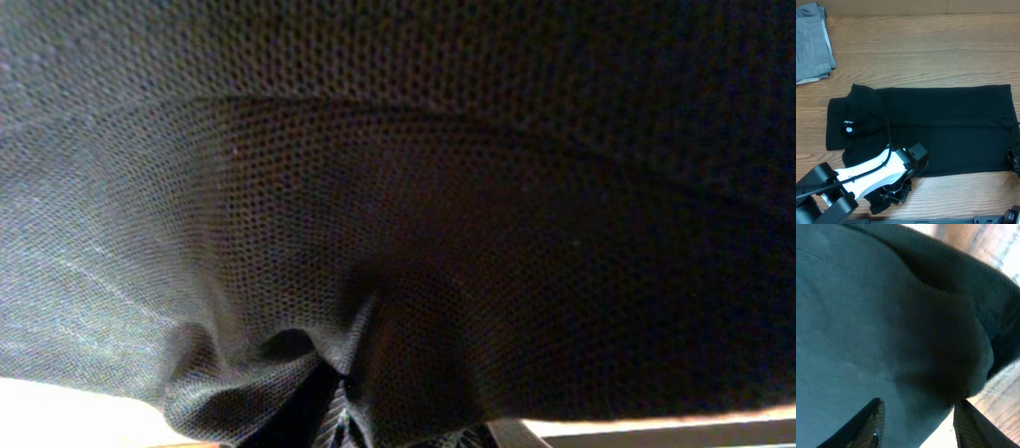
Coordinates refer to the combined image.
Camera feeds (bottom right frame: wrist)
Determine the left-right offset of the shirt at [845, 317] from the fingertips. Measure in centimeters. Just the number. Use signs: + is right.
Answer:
-3.4
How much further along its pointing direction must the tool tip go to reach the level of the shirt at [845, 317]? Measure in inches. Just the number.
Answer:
0.7
